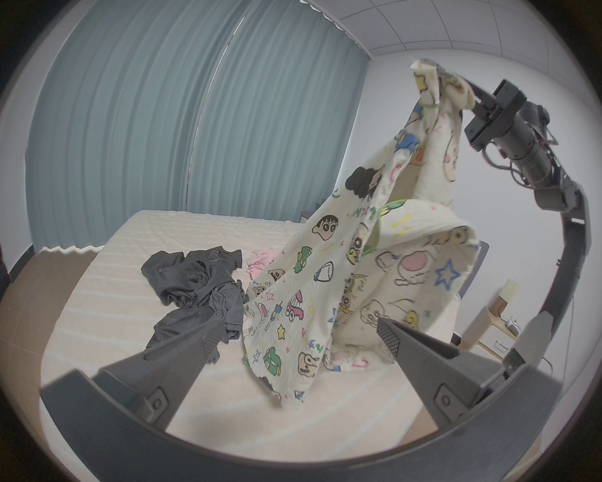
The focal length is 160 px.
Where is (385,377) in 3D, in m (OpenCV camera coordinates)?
(0.224, 0.356, 0.313)

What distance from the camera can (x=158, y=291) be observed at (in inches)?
12.99

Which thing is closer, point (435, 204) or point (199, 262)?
point (435, 204)

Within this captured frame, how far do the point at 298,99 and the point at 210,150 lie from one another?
38.70 inches

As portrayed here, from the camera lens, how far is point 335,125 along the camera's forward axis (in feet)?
5.38

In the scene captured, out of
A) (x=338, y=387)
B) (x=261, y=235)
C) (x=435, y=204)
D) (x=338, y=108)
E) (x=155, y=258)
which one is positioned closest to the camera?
(x=435, y=204)

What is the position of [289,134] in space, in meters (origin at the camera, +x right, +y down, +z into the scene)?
(-0.103, -1.041, 1.420)

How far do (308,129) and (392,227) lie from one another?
181.0 cm

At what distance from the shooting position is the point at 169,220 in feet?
2.67

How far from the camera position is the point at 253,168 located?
1391mm

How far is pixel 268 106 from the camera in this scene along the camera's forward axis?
1.18 meters

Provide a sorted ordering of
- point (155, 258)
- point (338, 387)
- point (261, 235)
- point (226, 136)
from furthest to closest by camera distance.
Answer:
point (226, 136)
point (261, 235)
point (155, 258)
point (338, 387)

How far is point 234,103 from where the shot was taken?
101.7 centimetres

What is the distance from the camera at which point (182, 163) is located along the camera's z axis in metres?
1.01

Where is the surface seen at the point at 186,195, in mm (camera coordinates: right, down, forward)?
(-925, -368, 1129)

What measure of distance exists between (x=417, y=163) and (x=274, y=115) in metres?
1.59

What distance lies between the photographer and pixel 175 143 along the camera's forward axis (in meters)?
0.91

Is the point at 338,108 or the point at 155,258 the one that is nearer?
the point at 155,258

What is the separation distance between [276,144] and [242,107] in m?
0.46

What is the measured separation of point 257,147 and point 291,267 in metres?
1.41

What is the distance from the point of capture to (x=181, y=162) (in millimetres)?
1001

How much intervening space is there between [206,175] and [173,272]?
43.86 inches

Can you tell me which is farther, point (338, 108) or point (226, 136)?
point (338, 108)
